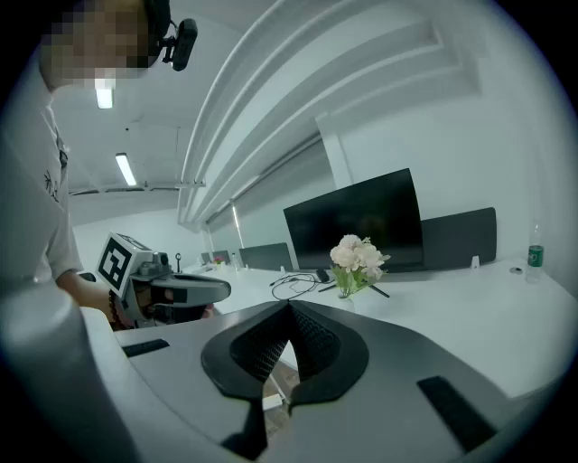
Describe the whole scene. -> The camera looks past a gripper with black ridged jaws toward a long white table holding a vase of pale flowers, a large dark monitor, some cables and a bottle. A person in a white top stands at the left, near another device with a black-and-white square marker on it. The room has white walls and bright ceiling lights.
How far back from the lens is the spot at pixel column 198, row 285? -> 15.3 cm
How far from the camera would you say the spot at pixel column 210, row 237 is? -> 301.1 cm
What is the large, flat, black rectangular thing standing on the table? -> A monitor
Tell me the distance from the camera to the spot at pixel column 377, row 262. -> 27.7 cm
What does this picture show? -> A wide-angle view over a gripper's black jaws shows a white table in a bright room, with a monitor and other items on it and a person standing at the left.
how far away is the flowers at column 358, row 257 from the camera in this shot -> 29.4 cm
